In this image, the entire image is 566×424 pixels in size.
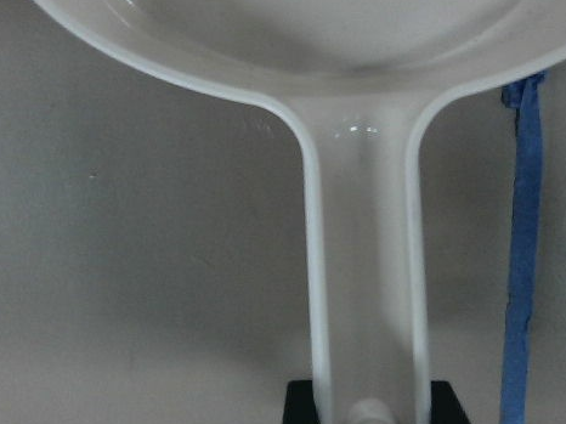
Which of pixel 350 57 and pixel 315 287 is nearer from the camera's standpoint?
pixel 315 287

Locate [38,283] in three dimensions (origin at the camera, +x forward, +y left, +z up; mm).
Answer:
(226, 95, -28)

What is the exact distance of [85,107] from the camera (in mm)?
215

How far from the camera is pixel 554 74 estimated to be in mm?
202

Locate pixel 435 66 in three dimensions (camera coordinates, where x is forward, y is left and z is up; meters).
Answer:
(0.201, -0.055, 0.053)

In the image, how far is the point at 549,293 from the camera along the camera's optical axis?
0.695 feet

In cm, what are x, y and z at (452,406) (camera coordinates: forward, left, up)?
(13.8, -4.2, -4.9)

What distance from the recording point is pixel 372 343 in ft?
0.491

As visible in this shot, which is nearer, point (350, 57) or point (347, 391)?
point (347, 391)

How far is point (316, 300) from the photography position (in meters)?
0.149

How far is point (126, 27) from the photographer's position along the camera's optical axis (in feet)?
0.658

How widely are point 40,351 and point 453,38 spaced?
20.0 centimetres

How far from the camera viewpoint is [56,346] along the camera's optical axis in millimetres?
229

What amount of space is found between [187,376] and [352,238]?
109 millimetres

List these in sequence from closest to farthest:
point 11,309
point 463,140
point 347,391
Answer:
point 347,391
point 463,140
point 11,309

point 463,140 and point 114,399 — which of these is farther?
point 114,399

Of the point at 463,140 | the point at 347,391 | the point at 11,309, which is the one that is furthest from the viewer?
the point at 11,309

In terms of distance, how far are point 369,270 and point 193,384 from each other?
0.109 m

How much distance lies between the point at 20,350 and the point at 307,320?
11.4cm

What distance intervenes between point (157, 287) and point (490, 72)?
0.472ft

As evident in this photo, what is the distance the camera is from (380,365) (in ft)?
0.487

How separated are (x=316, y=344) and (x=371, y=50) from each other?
0.117m

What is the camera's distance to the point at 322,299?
0.489ft
